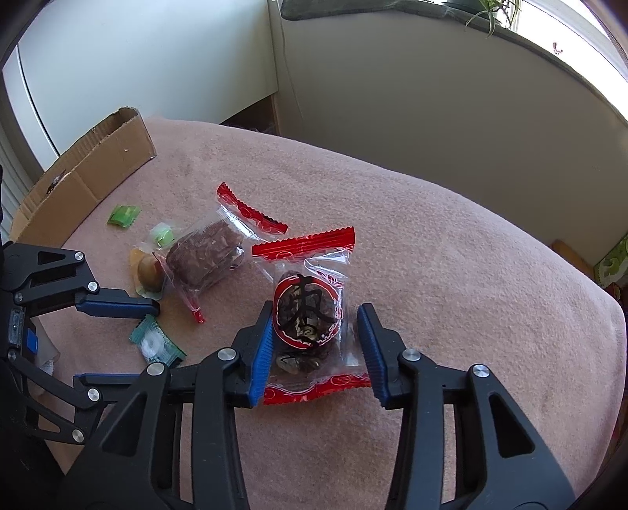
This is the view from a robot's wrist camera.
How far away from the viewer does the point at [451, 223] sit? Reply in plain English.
Looks like 6.1 inches.
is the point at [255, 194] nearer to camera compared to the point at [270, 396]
No
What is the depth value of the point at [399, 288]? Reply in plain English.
5.2 inches from the camera.
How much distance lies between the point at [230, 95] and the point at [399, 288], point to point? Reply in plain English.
Around 25.3 inches.
